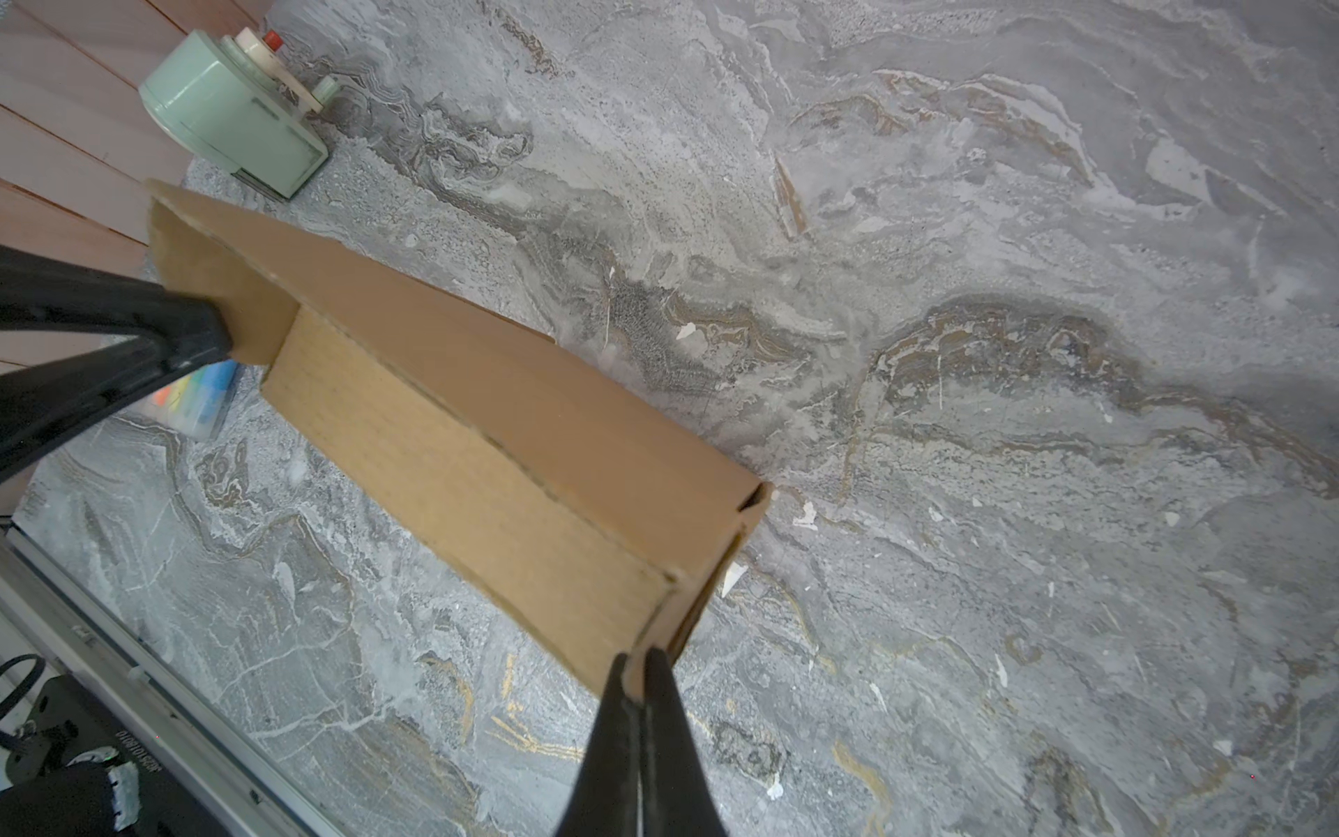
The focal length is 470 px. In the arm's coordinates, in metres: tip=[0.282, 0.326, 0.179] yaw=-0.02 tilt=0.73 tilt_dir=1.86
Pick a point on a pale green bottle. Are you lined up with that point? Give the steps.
Pale green bottle: pixel (232, 123)
Spot straight below the gripper: (712, 580)
Error right in the picture ≈ -0.308 m
Error up in the picture ≈ 0.280 m
Picture right, in the arm's axes = (cos(yaw), sin(yaw)) = (cos(-0.02), sin(-0.02)) = (1.000, -0.020)
Picture up, in the arm's axes = (-sin(yaw), cos(yaw)) = (0.020, 1.000)
Move = error right * picture right + error up * picture up = -0.308 * (1.000, -0.020) + 0.280 * (0.020, 1.000) = (-0.302, 0.286) m
Goal = tip + move = (0.282, 0.326) + (-0.302, 0.286) = (-0.020, 0.612) m
Distance to move = sqrt((-0.302)^2 + 0.286^2) = 0.416 m
Lined up (within 0.02 m)? 0.416 >= 0.02, so no
